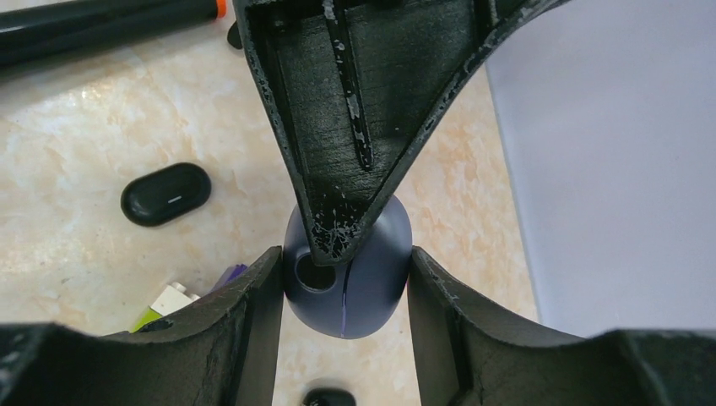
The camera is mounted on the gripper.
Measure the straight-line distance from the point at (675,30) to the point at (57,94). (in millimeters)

596

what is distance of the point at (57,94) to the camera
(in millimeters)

270

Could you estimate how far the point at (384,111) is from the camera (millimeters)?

99

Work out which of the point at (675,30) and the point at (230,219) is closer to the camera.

point at (230,219)

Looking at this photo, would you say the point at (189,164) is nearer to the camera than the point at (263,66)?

No.

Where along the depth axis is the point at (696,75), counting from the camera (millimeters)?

386

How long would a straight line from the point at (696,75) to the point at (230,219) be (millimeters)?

501

